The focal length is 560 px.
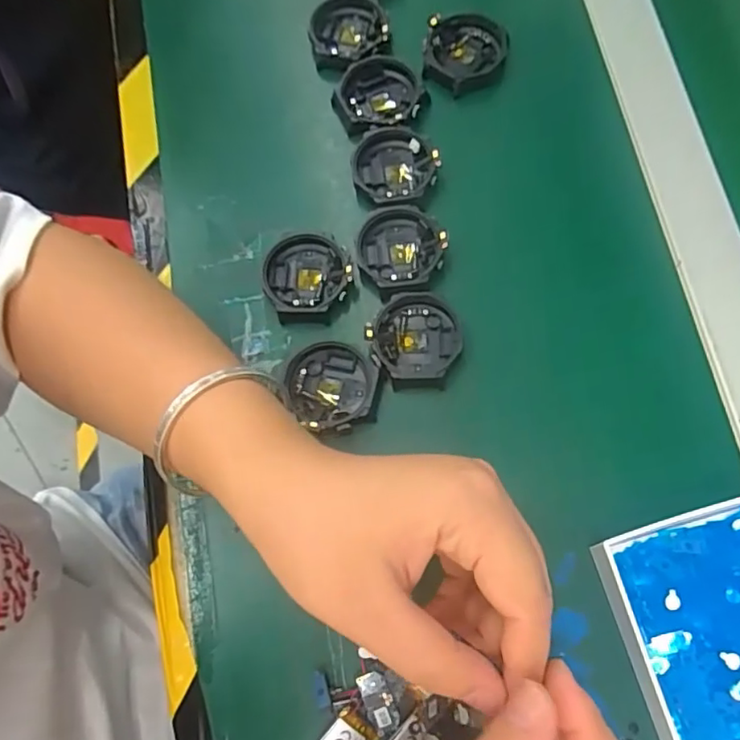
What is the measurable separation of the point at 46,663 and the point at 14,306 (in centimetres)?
17.1

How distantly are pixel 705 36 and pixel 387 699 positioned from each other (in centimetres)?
59.2

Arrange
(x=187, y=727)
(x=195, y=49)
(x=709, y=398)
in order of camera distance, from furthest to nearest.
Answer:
(x=195, y=49)
(x=709, y=398)
(x=187, y=727)

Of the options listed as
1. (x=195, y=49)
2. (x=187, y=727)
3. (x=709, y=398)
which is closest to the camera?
(x=187, y=727)

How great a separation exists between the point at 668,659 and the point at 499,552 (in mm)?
144

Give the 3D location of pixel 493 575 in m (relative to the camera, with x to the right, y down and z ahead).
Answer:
(0.039, 0.065, 0.161)

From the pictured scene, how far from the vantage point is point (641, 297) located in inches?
12.70

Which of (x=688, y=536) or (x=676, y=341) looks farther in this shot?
(x=676, y=341)

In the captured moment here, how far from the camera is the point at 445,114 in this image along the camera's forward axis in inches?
14.80

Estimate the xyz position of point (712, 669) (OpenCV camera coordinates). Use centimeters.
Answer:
(15.9, 13.9, 22.5)

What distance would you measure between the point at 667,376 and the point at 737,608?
12.6 cm

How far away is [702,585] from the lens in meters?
0.240

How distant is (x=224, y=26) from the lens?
46.9 cm

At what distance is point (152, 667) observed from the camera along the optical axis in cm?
34.6

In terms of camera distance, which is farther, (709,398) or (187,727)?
(709,398)

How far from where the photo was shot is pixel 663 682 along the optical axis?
227mm

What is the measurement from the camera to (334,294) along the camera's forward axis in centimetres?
32.4

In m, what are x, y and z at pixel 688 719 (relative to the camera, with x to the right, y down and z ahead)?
(0.146, 0.160, 0.219)

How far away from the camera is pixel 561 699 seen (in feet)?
0.501

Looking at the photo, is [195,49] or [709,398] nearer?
[709,398]

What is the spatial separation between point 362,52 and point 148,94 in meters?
0.141

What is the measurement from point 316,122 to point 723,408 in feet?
0.955

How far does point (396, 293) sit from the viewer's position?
0.321 m
